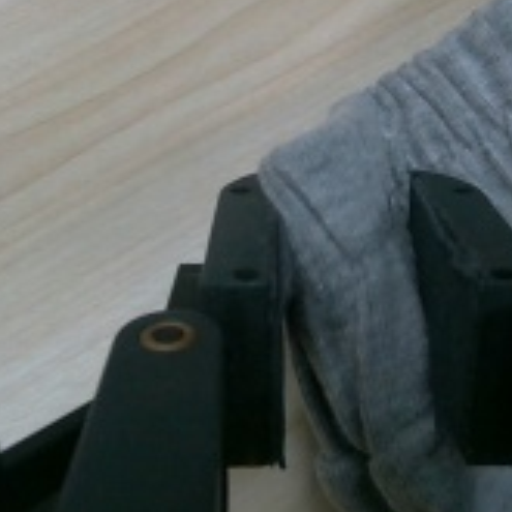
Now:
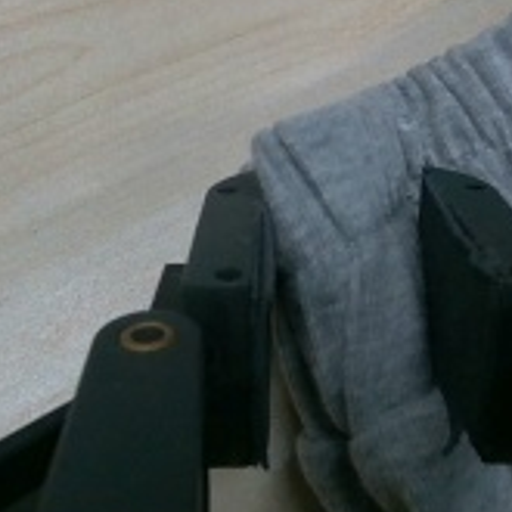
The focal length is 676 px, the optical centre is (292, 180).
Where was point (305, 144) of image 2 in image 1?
moved
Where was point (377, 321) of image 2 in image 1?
moved
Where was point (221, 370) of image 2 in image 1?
on the gripper
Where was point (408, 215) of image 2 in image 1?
moved
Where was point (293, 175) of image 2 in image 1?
moved
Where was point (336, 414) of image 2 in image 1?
on the gripper
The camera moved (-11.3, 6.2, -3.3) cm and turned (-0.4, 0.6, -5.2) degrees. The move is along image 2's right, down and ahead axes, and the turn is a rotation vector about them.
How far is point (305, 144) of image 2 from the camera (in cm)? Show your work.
In image 1: it moved, so can't triangulate
Depth: about 10.4 cm
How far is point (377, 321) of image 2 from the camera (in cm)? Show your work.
In image 1: it moved, so can't triangulate
Depth: about 9.5 cm
